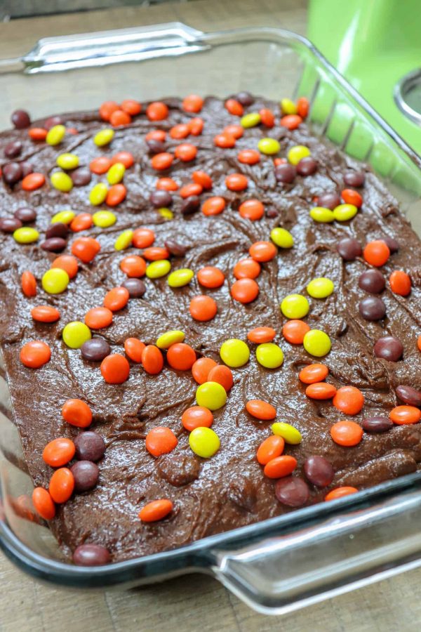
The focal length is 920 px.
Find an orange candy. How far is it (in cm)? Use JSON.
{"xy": [62, 485], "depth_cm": 39.5}
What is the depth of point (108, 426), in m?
0.427
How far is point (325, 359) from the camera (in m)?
0.453
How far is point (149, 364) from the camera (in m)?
0.442
